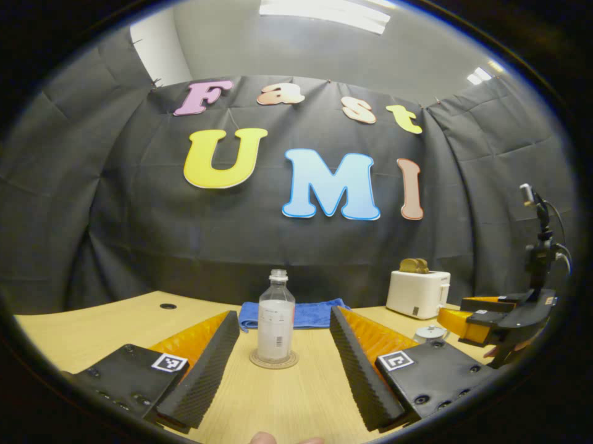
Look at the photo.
Give me the range from the camera to the round cork coaster located at (273, 360). (in centimetres) No need to be exact.
Answer: 28
Which is the more faraway one, the spot at (300, 188) or the spot at (235, 89)?
Answer: spot at (235, 89)
For this image, determine the depth of the spot at (357, 148). (in centimetres) No need to be exact.
Answer: 80
Which is further off, the spot at (273, 137) or the spot at (134, 328)?
Answer: spot at (273, 137)
